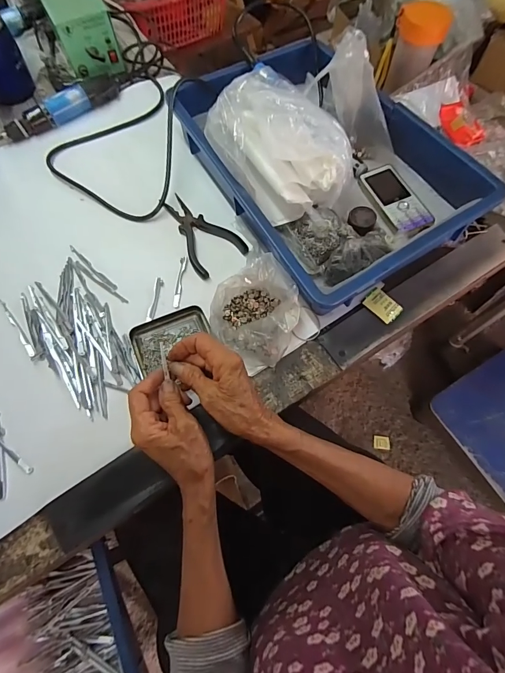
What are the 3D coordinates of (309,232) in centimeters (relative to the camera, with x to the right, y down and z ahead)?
(7.7, -14.0, 48.4)

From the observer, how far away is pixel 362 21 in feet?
2.13

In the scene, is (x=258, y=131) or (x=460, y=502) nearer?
(x=460, y=502)

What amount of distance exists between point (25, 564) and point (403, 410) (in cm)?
103.0

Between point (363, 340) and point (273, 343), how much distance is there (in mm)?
118

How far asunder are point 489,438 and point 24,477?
1050mm

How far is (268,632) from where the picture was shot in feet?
1.05

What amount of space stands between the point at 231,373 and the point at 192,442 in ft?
0.23

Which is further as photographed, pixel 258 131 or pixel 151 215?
pixel 151 215

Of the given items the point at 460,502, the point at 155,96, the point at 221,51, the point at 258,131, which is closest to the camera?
the point at 460,502

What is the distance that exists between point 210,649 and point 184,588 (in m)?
0.05

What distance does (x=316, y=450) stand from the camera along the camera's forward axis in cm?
34.8

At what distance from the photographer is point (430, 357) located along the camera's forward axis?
1.17 m

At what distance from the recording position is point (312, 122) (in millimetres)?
442

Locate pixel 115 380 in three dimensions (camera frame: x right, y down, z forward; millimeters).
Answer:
(-167, 53, 437)

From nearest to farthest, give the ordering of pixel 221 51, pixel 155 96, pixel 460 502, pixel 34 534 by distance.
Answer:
pixel 460 502 → pixel 34 534 → pixel 155 96 → pixel 221 51

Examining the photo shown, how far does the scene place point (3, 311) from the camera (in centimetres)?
47.9

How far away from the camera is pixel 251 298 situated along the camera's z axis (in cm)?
47.3

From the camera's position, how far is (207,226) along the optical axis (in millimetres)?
534

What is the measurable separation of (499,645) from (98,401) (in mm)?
402

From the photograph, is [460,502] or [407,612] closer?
[407,612]

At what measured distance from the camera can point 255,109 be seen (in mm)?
458

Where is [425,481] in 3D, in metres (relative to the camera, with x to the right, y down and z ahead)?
(0.173, 0.145, 0.357)
